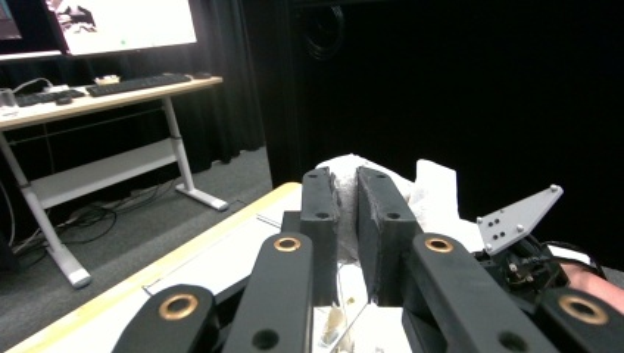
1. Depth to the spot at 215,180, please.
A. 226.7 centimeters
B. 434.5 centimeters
A. 226.7 centimeters
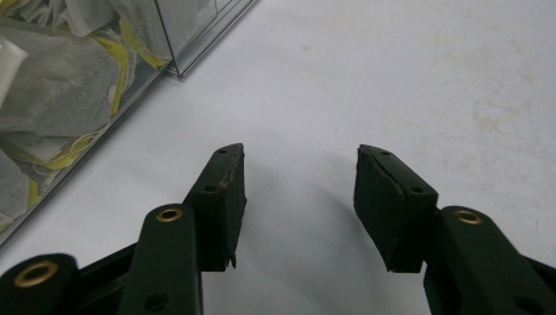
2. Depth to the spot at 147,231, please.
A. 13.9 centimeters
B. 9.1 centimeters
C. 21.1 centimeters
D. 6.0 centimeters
D. 6.0 centimeters
